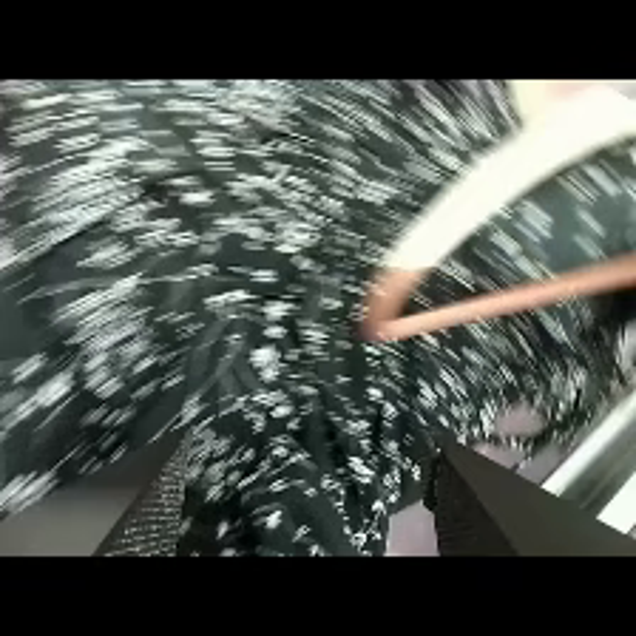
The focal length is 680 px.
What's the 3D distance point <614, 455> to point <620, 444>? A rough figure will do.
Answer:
12 mm
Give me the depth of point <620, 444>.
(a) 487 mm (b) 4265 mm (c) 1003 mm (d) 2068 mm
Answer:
a
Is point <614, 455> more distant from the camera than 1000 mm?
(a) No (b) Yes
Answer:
a
